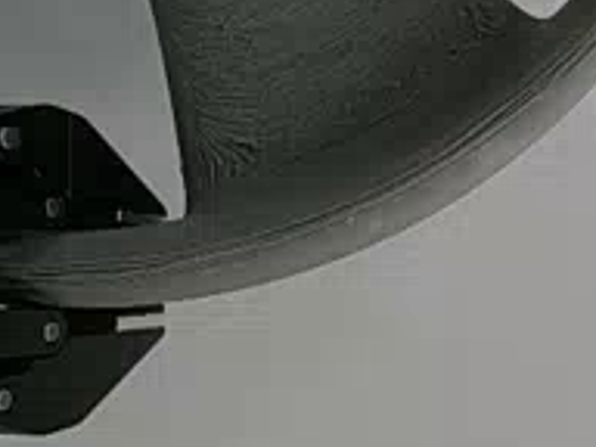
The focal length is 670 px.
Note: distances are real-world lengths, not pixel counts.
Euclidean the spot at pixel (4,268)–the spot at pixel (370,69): 0.077 meters
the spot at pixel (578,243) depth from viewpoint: 0.266 meters
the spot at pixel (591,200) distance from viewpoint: 0.265 meters
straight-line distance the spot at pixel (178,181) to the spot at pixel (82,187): 0.147 meters
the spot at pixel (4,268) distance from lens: 0.124 meters
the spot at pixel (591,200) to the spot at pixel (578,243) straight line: 0.019 meters
